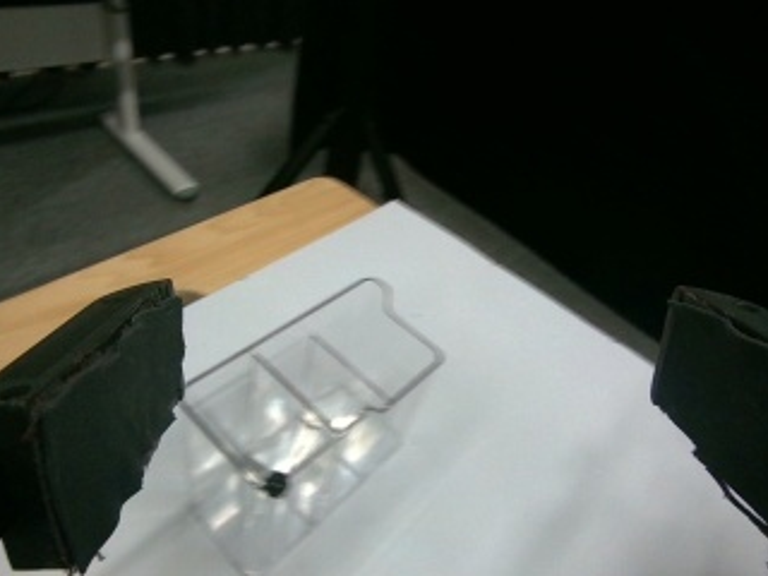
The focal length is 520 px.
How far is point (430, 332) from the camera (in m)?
0.419
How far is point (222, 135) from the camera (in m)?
1.799
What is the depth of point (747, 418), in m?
0.074
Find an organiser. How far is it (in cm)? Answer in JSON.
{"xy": [296, 409], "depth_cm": 23.6}
